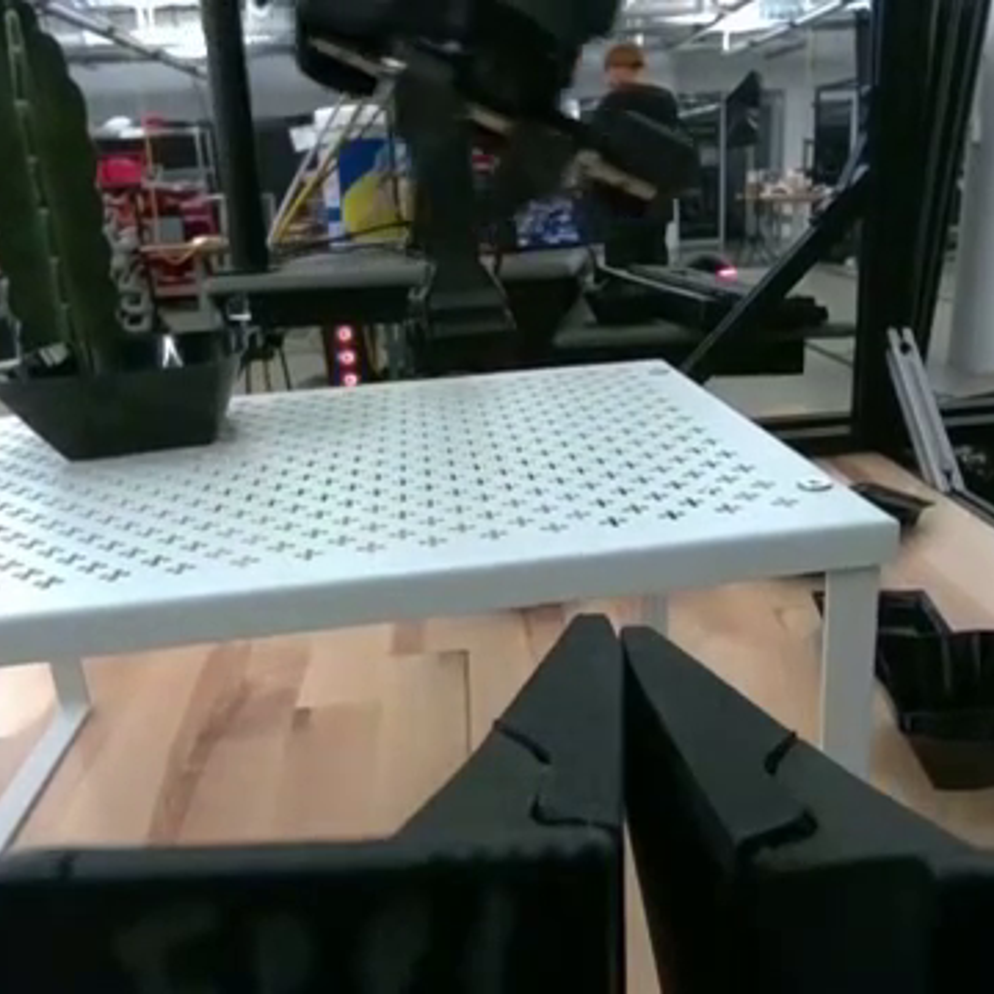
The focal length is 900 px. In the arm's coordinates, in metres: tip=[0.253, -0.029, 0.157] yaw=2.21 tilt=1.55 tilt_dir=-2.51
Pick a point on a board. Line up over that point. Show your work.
Board: at (401, 476)
Going straight down, the gripper lands at: (634, 893)
Offset right in the picture ≈ -0.059 m
Offset up in the picture ≈ 0.180 m
Picture right, in the arm's axes = (cos(yaw), sin(yaw)) = (cos(2.21), sin(2.21)) = (-0.597, 0.803)
Picture up, in the arm's axes = (-sin(yaw), cos(yaw)) = (-0.803, -0.597)
Move = offset right × picture right + offset up × picture up = -0.059 × (-0.597, 0.803) + 0.180 × (-0.803, -0.597) = (-0.109, -0.155) m
New position = tip + move = (0.253, -0.029) + (-0.109, -0.155) = (0.144, -0.184) m
Length of the move = √((-0.109)² + (-0.155)²) = 0.189 m
Lined up before the move (within 0.02 m)? 0.189 ≥ 0.02, so no
